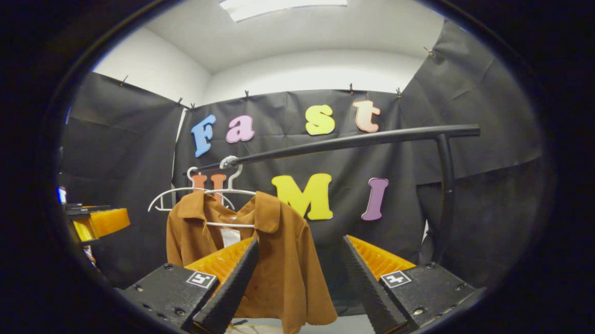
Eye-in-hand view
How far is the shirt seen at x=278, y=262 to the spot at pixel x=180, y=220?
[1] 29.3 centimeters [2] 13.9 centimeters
1
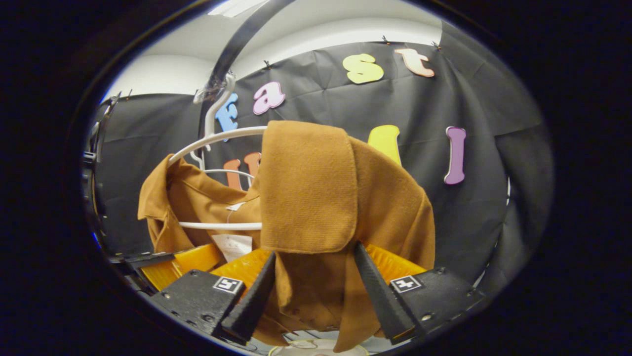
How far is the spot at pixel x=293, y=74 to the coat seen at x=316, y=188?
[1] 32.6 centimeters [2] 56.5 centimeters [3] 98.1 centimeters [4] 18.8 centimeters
3
